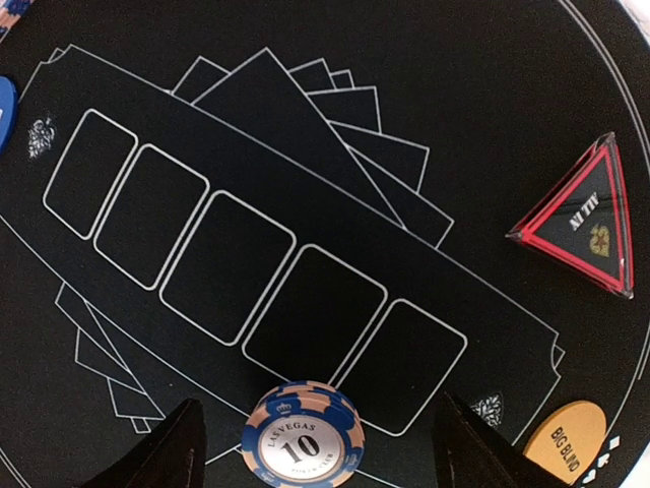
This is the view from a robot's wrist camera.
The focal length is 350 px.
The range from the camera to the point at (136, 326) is 11.7 cm.
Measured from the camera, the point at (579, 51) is 11.2 cm away.
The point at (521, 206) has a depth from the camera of 11.3 cm.
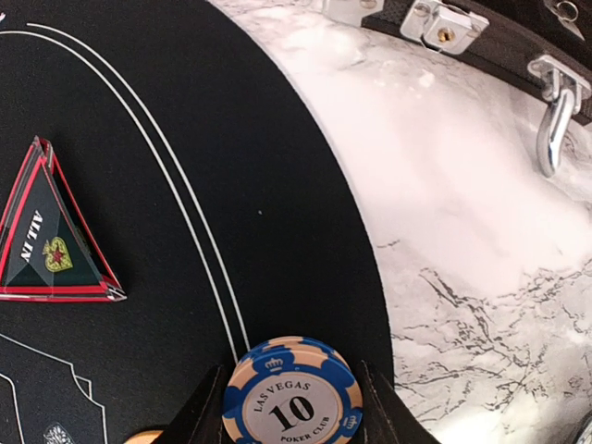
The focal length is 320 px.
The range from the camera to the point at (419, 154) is 10.6 cm.
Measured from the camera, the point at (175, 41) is 10.5 cm away.
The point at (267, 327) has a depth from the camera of 9.6 cm.
